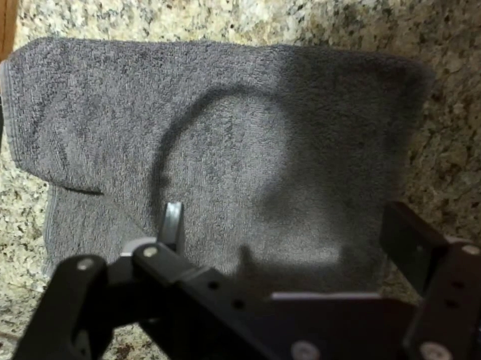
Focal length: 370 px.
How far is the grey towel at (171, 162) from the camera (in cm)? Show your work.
Real size ≈ 39.2 cm
Opposite edges: (11, 156), (402, 173)
Size in the image = √((402 - 11)² + (173 - 156)²) = 391 px
Depth = focal length × real size / size in the image = 370 × 39.2 / 391 = 37.1 cm
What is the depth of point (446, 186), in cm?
39.5
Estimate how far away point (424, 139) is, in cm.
38.0
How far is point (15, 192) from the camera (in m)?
0.418
